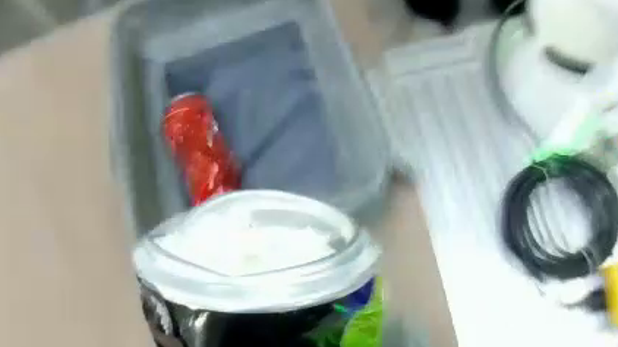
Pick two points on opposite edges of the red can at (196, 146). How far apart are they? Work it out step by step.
Physical span: about 5.2 cm
Opposite edges: (174, 156), (223, 136)
Apparent span = sqrt((223 - 174)^2 + (156 - 136)^2) = 53 px
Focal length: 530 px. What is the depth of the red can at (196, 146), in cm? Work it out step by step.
Distance = focal length * physical span / apparent span = 530 * 5.2 / 53 = 52.0 cm
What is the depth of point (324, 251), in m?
0.12
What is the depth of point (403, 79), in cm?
66.4
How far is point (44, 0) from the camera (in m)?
1.91
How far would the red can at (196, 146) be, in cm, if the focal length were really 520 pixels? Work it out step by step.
Distance = focal length * physical span / apparent span = 520 * 5.2 / 53 = 51.0 cm
